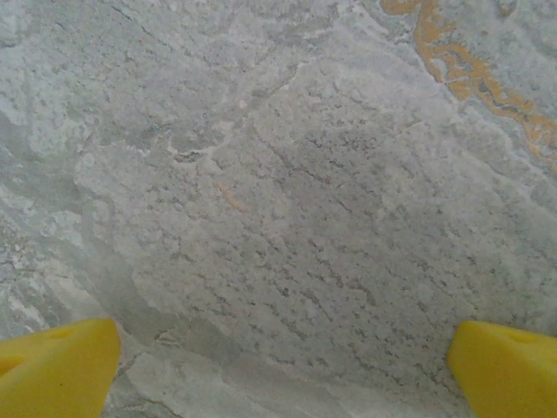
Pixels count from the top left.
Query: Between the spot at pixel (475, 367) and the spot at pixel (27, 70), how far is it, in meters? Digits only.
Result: 0.146
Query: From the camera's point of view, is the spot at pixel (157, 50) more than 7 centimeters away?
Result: Yes
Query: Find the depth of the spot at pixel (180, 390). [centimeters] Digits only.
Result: 10.3
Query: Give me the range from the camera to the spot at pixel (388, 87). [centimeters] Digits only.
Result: 8.6
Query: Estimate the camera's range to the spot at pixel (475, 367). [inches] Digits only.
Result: 3.3
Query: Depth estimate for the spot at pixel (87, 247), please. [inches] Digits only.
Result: 4.0
